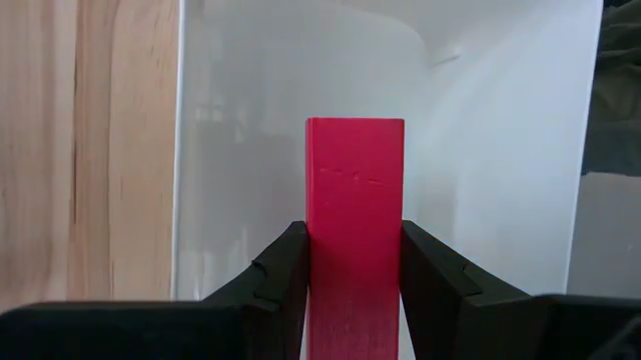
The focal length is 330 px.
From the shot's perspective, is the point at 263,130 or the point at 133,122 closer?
the point at 133,122

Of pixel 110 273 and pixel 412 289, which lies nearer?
pixel 412 289

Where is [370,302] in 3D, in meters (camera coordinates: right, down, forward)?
(0.014, 0.035, 0.094)

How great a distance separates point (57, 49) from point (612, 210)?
89.5 centimetres

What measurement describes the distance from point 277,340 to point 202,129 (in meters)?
0.109

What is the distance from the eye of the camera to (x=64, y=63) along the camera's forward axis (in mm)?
123

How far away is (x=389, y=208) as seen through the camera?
0.306 ft

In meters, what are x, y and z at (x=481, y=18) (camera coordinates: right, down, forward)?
(0.084, -0.087, 0.170)

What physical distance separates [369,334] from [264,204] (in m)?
0.084

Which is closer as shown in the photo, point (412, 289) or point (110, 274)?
point (412, 289)

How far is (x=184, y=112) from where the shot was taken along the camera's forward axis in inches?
5.55

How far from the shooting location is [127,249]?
0.138 m

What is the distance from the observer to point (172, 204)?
0.143 metres

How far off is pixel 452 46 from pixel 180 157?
16.0 centimetres

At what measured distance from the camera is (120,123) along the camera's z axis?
0.433ft

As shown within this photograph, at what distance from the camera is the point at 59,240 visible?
128 mm

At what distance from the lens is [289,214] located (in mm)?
164

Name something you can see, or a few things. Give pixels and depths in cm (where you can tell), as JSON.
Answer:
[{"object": "clear tray", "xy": [501, 149]}, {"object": "red block", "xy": [355, 201], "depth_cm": 9.3}]
